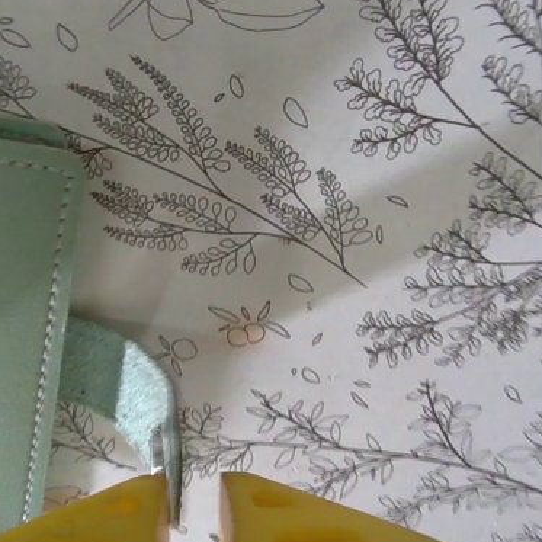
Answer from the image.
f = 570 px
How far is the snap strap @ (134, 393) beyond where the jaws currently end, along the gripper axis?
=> approx. 43 mm
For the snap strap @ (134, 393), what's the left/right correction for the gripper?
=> left by 14 mm
